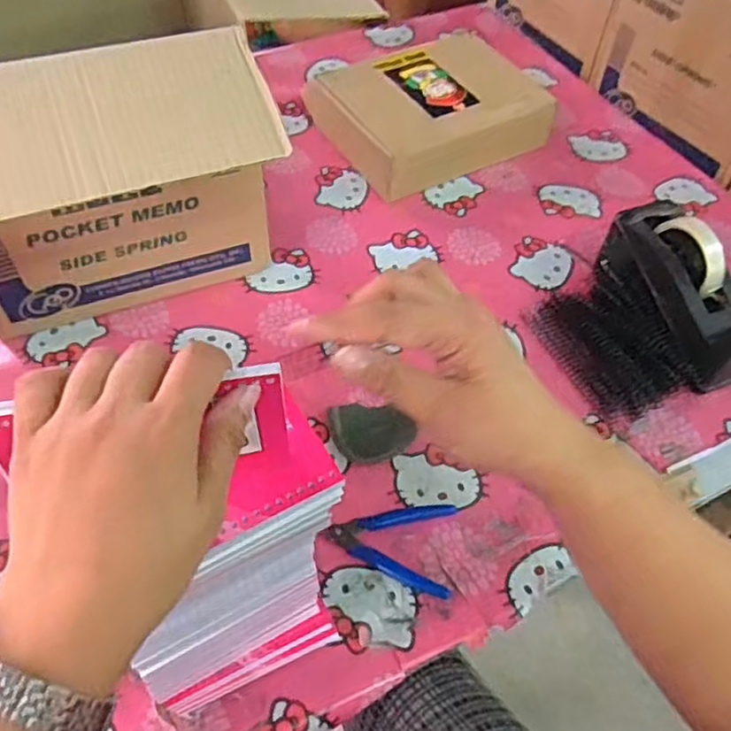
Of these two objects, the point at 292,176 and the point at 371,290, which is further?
the point at 292,176

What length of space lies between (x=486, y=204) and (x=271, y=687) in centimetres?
62.1

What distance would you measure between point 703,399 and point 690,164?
1.283 ft

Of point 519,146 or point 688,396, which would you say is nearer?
point 688,396

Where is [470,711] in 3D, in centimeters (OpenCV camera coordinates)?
(8.8, 29.0, 57.2)

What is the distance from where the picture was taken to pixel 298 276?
2.600ft

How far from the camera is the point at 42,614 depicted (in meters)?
0.24

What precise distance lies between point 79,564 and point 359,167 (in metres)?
0.74

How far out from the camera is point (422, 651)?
1.802 feet

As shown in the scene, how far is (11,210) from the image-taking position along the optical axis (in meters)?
0.48

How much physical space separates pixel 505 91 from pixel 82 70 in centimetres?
57.2

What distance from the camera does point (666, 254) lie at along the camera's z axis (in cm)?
71.2

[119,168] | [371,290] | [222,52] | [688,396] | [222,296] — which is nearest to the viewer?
[371,290]

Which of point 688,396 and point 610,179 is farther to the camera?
point 610,179

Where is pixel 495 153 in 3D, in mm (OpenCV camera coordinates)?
(173, -282, 910)

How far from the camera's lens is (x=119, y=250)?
0.70 metres

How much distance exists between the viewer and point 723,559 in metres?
0.35

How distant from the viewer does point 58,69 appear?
1.728 ft

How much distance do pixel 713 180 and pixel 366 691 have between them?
2.589 ft

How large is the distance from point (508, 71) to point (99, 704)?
0.91m

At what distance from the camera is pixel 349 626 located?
562 mm

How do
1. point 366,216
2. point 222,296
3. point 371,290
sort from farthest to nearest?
point 366,216, point 222,296, point 371,290

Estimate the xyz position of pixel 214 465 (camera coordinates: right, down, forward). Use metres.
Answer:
(-0.063, 0.042, 0.284)
